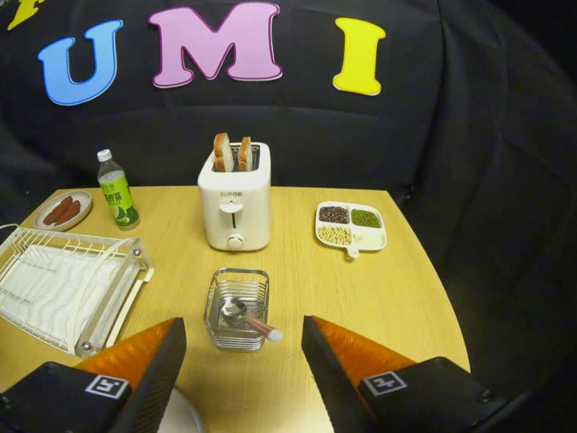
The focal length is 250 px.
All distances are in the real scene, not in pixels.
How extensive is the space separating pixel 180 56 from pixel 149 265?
59.1 centimetres

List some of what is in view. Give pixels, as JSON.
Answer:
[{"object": "white plate", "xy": [178, 431]}, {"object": "spoon", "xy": [248, 318]}]

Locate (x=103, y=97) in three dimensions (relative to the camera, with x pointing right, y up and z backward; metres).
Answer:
(-0.507, 0.406, -0.506)

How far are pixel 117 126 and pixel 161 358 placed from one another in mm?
766

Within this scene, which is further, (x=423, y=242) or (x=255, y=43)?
(x=423, y=242)

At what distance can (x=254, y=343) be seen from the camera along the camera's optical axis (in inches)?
11.11

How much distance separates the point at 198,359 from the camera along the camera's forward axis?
0.905ft

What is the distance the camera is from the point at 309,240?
1.673 feet

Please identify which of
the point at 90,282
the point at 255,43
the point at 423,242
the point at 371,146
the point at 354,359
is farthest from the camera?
the point at 423,242

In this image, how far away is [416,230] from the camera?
0.952 m

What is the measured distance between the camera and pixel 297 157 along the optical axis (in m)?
0.753

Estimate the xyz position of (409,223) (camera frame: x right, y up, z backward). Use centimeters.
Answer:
(51.2, -3.1, -98.1)

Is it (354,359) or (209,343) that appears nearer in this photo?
(354,359)

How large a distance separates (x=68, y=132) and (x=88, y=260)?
543mm

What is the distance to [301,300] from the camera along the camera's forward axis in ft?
1.256

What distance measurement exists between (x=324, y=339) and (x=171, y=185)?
30.24 inches

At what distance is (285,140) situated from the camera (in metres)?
0.710

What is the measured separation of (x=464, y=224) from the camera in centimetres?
72.5
